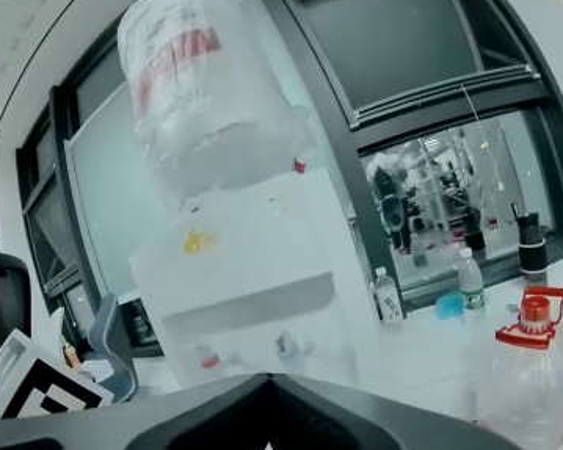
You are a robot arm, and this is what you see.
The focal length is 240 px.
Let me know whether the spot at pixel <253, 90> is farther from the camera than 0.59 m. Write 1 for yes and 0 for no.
0
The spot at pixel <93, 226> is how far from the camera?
approx. 132.9 cm
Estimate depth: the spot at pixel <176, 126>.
approx. 32.1 cm
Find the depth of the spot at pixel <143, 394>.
approx. 76.7 cm
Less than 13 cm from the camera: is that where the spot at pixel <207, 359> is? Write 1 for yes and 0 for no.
0
